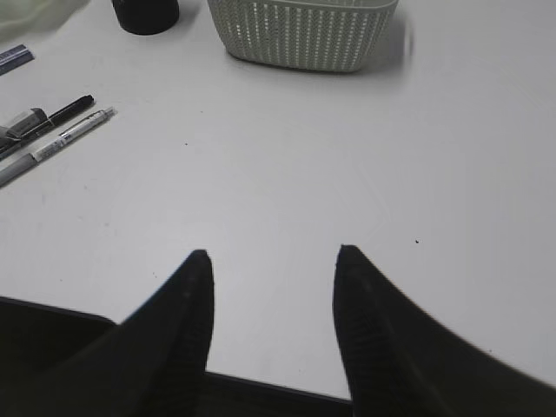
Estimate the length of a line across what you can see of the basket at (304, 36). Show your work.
Physical size ~ 17.7 cm
Edges: (219, 36), (381, 36)
Size in the image = 381 - 219 = 162 px
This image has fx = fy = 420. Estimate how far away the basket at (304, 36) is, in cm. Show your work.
Distance from the camera = focal length * physical size / size in the image = 420 * 17.7 / 162 = 45.9 cm
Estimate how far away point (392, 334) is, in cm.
7.7
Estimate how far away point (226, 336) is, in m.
0.322
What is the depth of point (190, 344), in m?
0.093
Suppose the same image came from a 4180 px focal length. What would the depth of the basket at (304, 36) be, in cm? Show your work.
Distance from the camera = focal length * physical size / size in the image = 4180 * 17.7 / 162 = 456.7 cm
